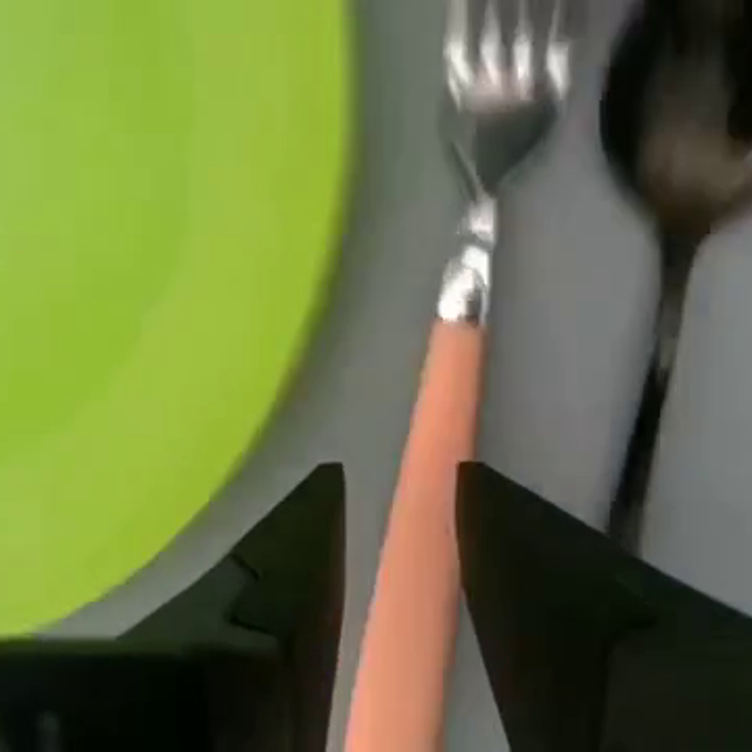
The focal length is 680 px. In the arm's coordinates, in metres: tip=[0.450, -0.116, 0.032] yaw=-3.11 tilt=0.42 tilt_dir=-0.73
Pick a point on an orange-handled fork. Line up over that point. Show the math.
Orange-handled fork: pixel (479, 126)
Going straight down, the gripper lands at: (419, 474)
Gap right in the picture ~ 0.007 m
Gap up in the picture ~ 0.065 m
Picture right, in the arm's axes = (cos(yaw), sin(yaw)) = (cos(-3.11), sin(-3.11)) = (-1.000, -0.032)
Picture up, in the arm's axes = (-sin(yaw), cos(yaw)) = (0.032, -1.000)
Move = gap right * picture right + gap up * picture up = 0.007 * (-1.000, -0.032) + 0.065 * (0.032, -1.000) = (-0.005, -0.065) m
New position = tip + move = (0.450, -0.116) + (-0.005, -0.065) = (0.445, -0.181) m
Distance to move = sqrt((-0.005)**2 + (-0.065)**2) = 0.065 m
Already lined up (within 0.02 m)? 0.065 >= 0.02, so no
